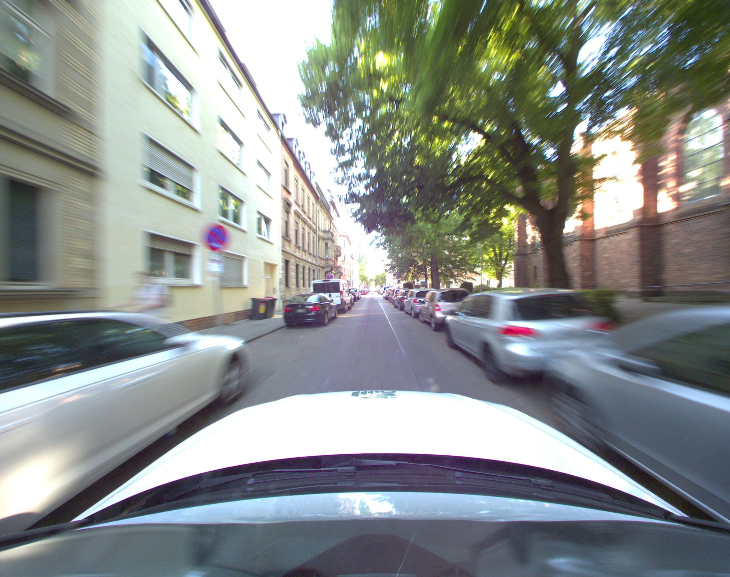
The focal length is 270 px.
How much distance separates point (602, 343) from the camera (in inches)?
92.2

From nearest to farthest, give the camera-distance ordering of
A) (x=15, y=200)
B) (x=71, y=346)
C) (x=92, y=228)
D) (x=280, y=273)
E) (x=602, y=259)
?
1. (x=71, y=346)
2. (x=15, y=200)
3. (x=92, y=228)
4. (x=280, y=273)
5. (x=602, y=259)

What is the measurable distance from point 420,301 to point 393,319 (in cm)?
200

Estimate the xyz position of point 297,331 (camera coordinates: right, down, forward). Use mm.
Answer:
(-2710, 1647, 10197)

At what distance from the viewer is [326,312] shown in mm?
11962

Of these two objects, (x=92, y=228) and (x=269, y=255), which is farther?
(x=269, y=255)

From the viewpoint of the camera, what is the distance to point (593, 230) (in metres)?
22.2

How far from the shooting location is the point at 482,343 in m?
4.89

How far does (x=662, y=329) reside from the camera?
194cm

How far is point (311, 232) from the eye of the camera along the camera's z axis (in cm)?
2870

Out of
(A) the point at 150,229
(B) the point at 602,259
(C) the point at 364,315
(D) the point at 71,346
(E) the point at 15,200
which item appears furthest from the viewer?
(B) the point at 602,259

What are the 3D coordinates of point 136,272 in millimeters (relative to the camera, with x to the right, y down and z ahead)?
(-6150, -374, 7177)

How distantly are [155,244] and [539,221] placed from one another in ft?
43.9

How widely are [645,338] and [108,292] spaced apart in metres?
9.29

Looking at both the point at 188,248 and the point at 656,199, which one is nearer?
the point at 188,248

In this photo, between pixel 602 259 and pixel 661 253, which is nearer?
pixel 661 253

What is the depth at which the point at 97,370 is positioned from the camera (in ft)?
6.62

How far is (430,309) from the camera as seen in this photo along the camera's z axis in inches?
379

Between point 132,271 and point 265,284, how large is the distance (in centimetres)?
984

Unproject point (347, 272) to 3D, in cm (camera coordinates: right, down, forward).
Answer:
(-564, -361, 6714)

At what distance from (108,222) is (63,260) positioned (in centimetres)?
136

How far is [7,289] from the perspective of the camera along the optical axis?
475cm

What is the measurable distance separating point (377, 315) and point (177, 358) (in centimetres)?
1256
